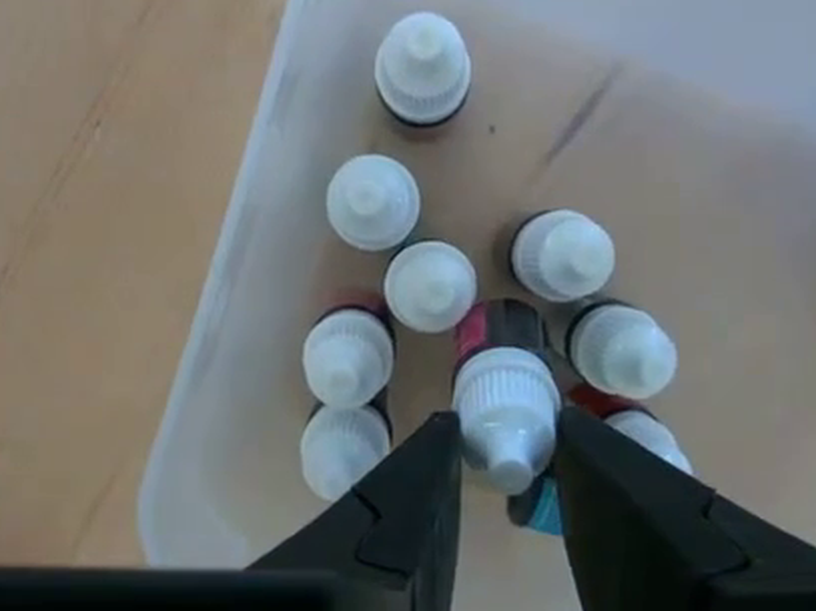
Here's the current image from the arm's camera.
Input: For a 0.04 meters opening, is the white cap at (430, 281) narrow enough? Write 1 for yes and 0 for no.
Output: 1
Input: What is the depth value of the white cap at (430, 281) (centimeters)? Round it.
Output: around 12 centimeters
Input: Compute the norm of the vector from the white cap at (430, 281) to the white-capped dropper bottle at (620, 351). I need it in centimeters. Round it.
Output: around 4 centimeters
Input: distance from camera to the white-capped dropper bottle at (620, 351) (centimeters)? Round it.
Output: around 13 centimeters
